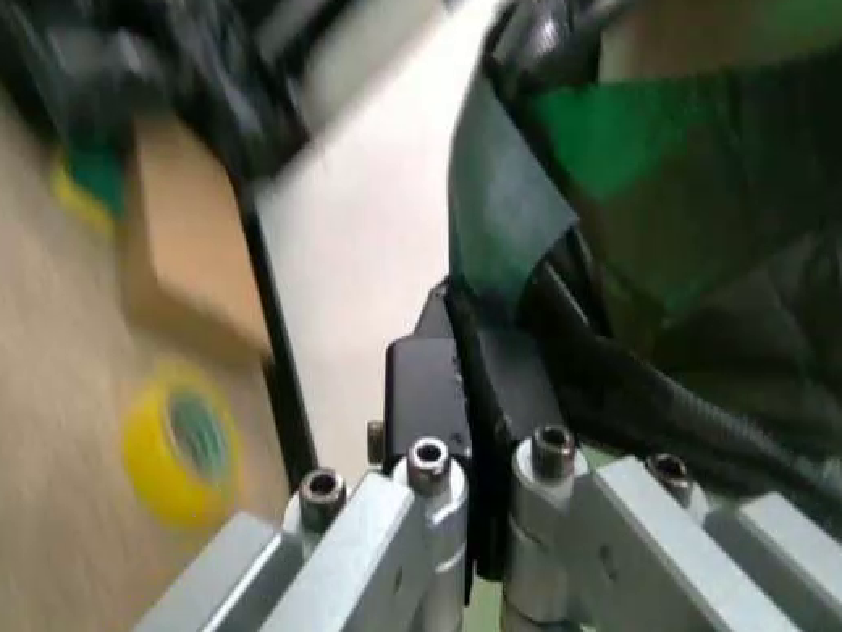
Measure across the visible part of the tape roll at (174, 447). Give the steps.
Actual size ≈ 11.7 cm
Endpoints: (123, 446), (236, 450)
Size in pixels = √((236 - 123)² + (450 - 446)²) = 113 px
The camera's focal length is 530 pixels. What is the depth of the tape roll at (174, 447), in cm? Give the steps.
Depth = focal length · actual size / size in pixels = 530 · 11.7 / 113 = 54.9 cm
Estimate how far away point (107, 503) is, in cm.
46.2
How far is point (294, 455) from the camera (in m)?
0.726
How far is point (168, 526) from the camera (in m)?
0.508
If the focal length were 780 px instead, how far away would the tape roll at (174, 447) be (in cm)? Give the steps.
Depth = focal length · actual size / size in pixels = 780 · 11.7 / 113 = 80.8 cm
